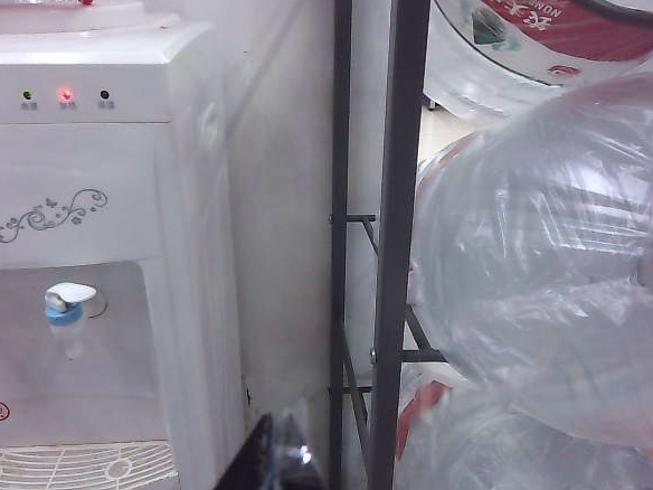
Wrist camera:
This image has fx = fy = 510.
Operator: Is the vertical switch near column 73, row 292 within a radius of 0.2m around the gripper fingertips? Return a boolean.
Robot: False
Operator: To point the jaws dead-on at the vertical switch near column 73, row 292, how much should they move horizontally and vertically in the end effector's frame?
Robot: 0.177m left and 0.158m down
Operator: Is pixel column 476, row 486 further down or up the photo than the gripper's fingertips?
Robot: Down
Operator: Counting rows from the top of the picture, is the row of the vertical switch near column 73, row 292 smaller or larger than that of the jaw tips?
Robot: Smaller
